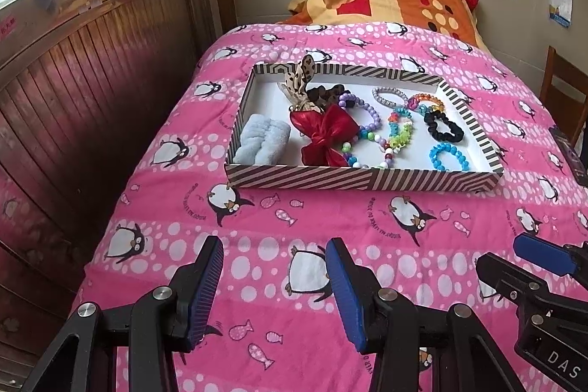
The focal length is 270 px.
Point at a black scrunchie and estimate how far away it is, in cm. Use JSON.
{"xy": [456, 136], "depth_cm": 29.8}
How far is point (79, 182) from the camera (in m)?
0.331
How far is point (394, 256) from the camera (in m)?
0.218
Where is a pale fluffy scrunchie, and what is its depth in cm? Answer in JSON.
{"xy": [263, 136], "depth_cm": 27.3}
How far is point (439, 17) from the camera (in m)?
0.500
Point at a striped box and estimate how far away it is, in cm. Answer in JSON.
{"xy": [270, 177], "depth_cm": 26.1}
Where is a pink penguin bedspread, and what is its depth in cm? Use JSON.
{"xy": [275, 364], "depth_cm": 16.7}
